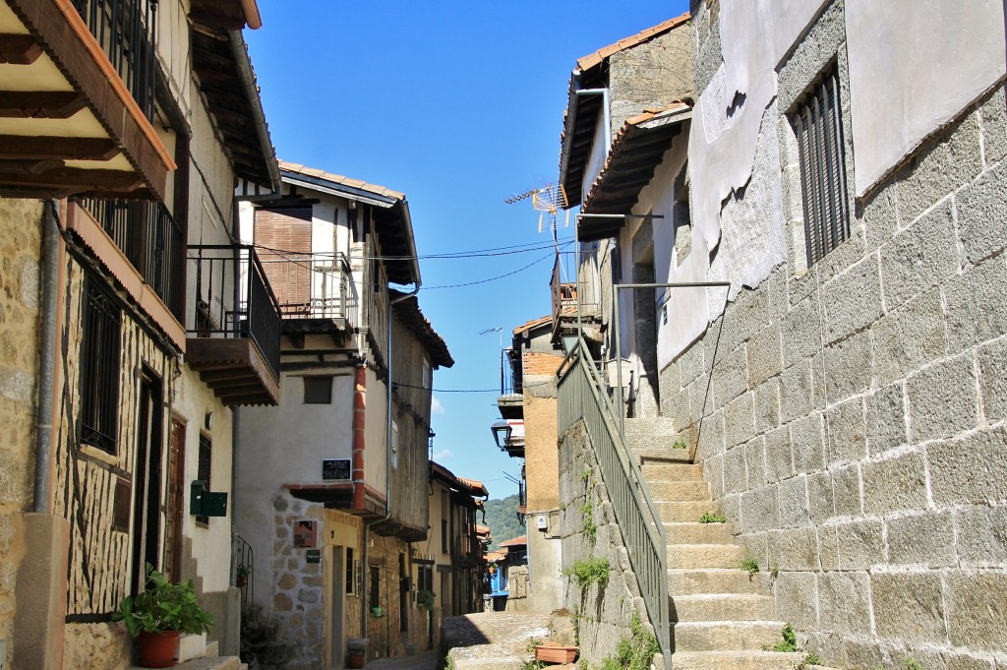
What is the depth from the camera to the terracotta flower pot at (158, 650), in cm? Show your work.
Edges: (136, 649), (178, 649)
True size parallel to the image plane ≈ 33.1 cm
Size in pixels = 178 - 136 = 42 px
Focal length ≈ 1090 px
Depth = focal length * true size / size in pixels = 1090 * 33.1 / 42 = 859.0 cm
